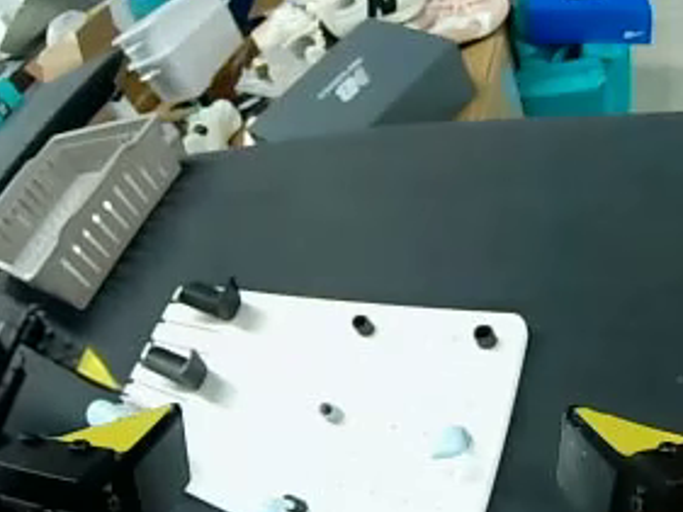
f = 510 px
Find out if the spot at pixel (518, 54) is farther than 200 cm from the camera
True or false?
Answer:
false
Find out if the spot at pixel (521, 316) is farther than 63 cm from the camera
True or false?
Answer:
false
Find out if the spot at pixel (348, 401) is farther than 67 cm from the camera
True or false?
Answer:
false
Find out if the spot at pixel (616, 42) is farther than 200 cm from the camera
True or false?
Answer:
false
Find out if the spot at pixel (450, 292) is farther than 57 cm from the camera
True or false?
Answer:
false
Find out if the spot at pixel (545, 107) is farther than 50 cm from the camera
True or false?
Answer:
true
